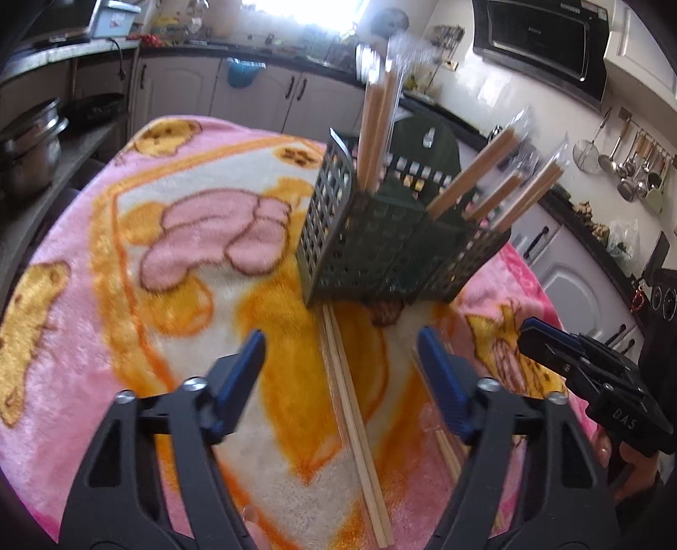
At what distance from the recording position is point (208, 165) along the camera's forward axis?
31.4cm

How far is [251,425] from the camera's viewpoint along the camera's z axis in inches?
5.10

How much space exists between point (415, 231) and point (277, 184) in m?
0.222

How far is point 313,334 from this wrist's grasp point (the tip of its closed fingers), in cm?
6.7

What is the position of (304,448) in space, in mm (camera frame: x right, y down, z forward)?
(-20, 108, 130)

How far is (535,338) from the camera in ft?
0.402

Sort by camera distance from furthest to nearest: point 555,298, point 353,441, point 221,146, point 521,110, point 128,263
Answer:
point 521,110, point 555,298, point 221,146, point 128,263, point 353,441

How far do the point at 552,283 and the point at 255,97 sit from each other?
1447 mm

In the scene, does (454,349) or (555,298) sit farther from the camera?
(555,298)

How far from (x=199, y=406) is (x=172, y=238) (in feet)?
0.628

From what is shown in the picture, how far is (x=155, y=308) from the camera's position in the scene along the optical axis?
6.12 inches

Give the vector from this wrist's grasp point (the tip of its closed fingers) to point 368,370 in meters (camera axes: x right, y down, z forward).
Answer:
(0.023, 0.041, 0.056)

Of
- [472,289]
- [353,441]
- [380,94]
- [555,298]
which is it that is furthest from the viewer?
[555,298]

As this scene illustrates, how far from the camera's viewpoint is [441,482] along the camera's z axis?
0.130 m

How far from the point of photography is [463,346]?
0.237m

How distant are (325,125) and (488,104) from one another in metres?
0.999

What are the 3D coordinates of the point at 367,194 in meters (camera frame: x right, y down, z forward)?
(0.017, -0.044, 0.149)

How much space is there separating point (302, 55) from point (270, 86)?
58.1 centimetres

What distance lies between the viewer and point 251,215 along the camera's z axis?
267 mm

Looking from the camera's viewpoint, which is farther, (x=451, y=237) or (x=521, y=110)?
(x=521, y=110)

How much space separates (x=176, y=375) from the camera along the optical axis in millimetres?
132

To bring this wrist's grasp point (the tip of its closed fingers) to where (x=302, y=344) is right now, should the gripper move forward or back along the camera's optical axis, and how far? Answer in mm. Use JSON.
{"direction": "forward", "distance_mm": 54}

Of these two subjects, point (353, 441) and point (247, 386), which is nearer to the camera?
point (247, 386)

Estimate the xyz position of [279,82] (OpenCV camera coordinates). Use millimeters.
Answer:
(-290, -922, 1021)

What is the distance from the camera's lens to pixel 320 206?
0.191m

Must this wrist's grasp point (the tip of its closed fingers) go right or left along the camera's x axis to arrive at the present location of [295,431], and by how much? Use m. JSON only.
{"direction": "left", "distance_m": 0.026}

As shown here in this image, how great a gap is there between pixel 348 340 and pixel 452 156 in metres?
0.196
